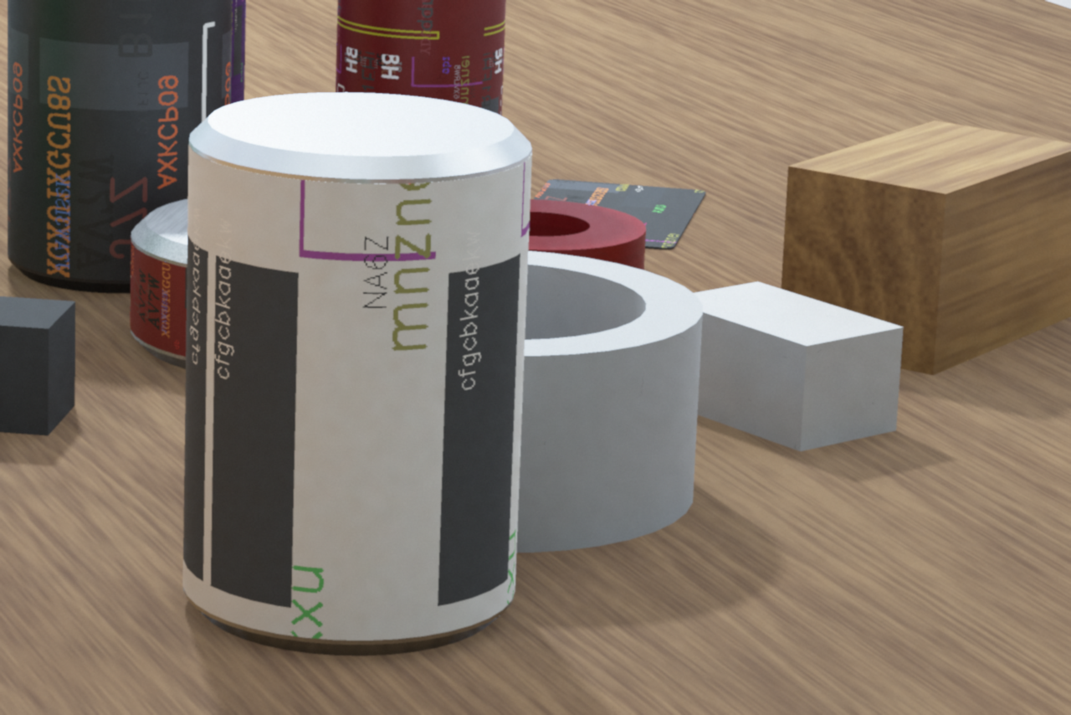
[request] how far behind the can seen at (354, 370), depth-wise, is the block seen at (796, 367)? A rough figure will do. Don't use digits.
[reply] one hundred seventy-eight millimetres
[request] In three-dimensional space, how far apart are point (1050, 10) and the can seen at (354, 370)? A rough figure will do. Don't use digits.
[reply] nine hundred three millimetres
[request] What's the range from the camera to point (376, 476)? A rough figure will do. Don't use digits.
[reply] seven hundred seventy-two millimetres
